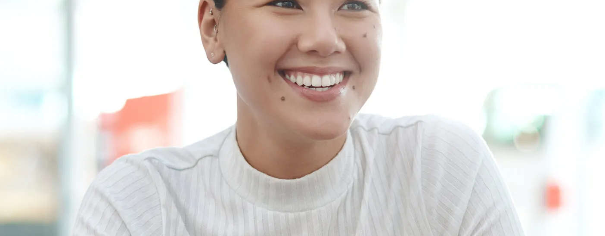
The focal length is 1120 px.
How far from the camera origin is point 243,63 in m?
1.46

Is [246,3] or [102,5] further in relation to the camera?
[102,5]

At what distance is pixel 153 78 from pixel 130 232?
15.0 feet

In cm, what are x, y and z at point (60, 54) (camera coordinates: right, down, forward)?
(-113, -30, 517)

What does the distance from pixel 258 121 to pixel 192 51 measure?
4.65m

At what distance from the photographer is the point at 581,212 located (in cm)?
635

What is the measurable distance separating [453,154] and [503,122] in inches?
191

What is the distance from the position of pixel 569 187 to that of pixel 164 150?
511 centimetres

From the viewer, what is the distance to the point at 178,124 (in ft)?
19.6

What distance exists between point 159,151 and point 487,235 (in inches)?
18.9

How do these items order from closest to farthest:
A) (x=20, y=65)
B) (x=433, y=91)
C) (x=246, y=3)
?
(x=246, y=3) < (x=20, y=65) < (x=433, y=91)

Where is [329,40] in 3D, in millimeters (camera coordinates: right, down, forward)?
(34, -98, 1411)

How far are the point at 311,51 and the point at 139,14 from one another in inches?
181

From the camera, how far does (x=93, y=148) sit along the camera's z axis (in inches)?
215

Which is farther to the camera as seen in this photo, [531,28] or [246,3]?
[531,28]

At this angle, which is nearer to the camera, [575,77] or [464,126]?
[464,126]

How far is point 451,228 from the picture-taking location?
1478 mm

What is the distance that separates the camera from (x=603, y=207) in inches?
252

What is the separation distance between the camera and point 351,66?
4.78 feet

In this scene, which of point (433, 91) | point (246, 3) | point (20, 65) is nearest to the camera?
point (246, 3)

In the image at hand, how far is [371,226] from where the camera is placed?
150 centimetres

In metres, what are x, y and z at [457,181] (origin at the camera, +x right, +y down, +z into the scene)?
(0.21, 0.08, 1.50)

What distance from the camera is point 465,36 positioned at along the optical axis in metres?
6.22
